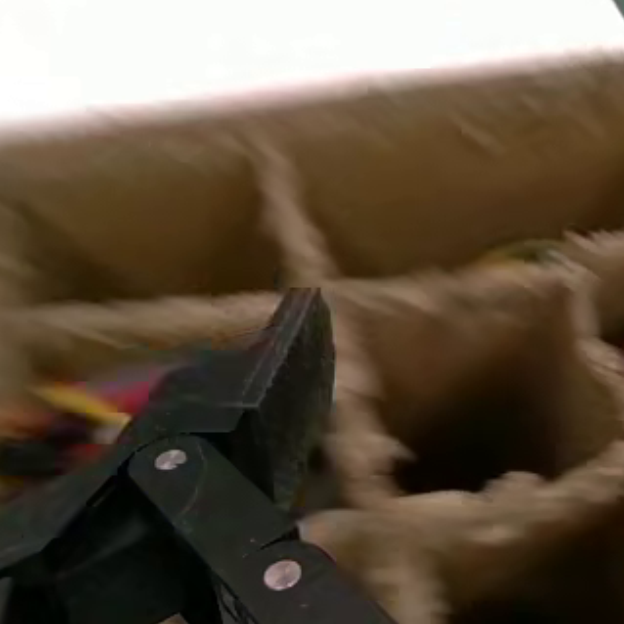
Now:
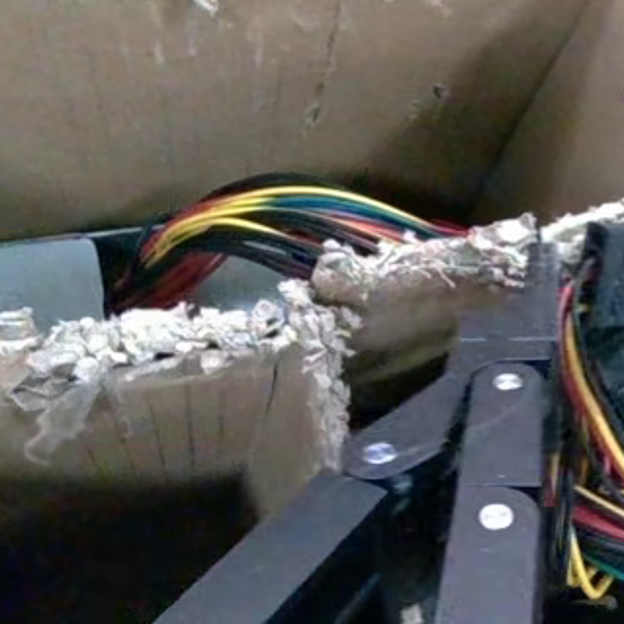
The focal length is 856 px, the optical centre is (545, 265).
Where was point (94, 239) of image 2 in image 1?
hidden
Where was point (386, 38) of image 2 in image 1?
[572, 161]
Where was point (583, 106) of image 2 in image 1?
out of view
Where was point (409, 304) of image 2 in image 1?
[611, 270]
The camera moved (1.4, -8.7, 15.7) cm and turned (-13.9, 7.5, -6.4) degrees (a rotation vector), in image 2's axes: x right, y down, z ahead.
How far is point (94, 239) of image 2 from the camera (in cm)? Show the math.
Same point in image 1: hidden, so can't triangulate
Depth by eye: about 24.3 cm
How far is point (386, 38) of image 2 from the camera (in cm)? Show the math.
Same point in image 1: (572, 161)
Lens distortion: small
With the camera's turn undone = (572, 161) rotated by (13.9, -7.5, 6.4) degrees = (482, -64)
Shift in y = -64 - 38 = -102 px
Pixels from centre = -64 - 265 = -329 px
Depth = (focal length * move down - pixels from centre * move ahead) / shift = (856 * (-8.7) - (-329) * 15.7) / (-102) = (-7447.2 - (-5165.3)) / (-102) = -2281.9 / (-102) = 22.4 cm
